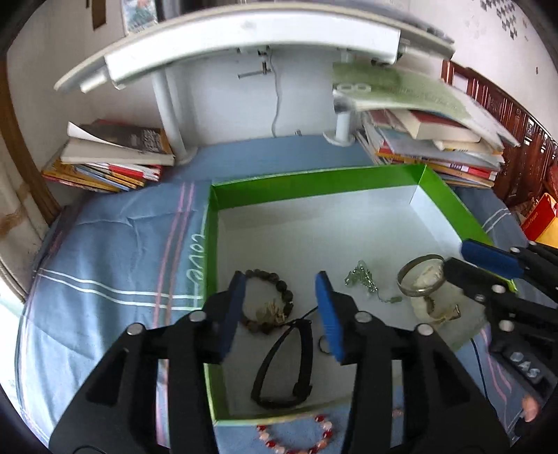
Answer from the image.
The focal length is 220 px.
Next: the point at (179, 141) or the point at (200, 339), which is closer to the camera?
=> The point at (200, 339)
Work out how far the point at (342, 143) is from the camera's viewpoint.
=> About 41.4 cm
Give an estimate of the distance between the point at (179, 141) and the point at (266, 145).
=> About 18.1 cm
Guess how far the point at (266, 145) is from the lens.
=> About 43.2 cm
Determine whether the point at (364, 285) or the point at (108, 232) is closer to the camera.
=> The point at (364, 285)
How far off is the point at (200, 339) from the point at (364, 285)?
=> About 17.5 cm
